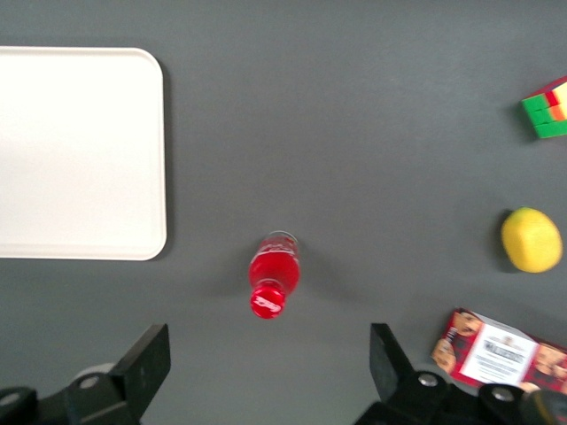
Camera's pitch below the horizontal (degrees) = 82
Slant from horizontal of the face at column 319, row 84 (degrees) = 0
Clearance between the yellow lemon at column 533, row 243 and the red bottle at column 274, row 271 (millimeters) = 257
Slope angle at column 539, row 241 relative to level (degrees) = 6
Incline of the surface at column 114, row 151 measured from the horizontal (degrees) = 0
